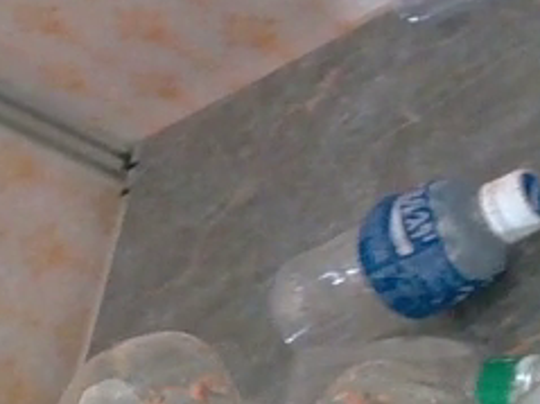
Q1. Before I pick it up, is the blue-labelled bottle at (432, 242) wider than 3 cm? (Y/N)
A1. Y

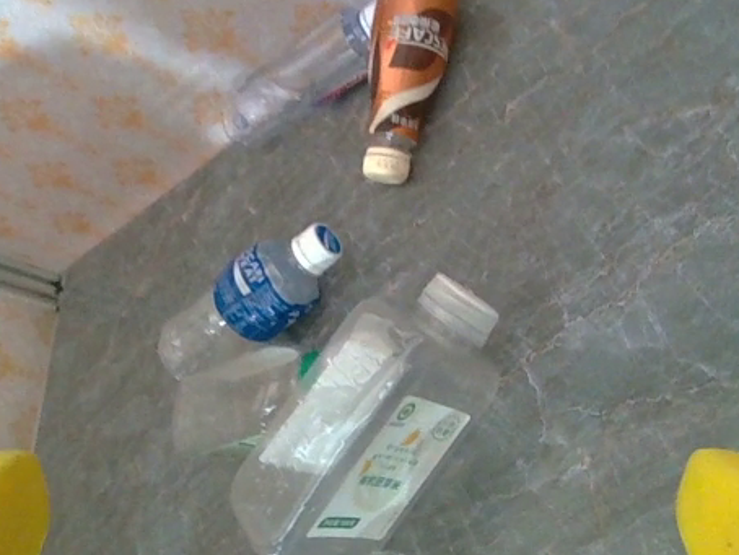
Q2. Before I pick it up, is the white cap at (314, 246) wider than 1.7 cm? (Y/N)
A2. Y

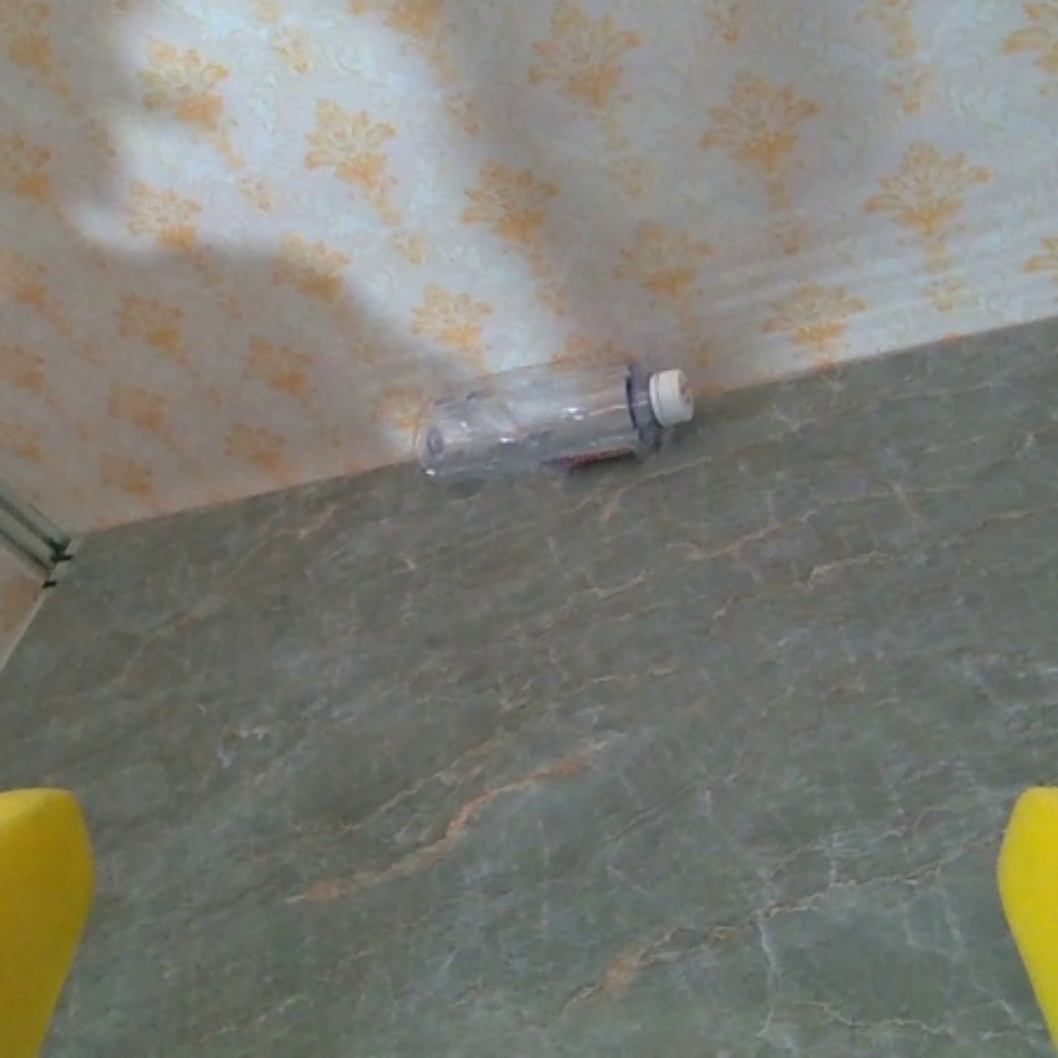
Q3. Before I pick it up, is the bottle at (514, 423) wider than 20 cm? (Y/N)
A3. N

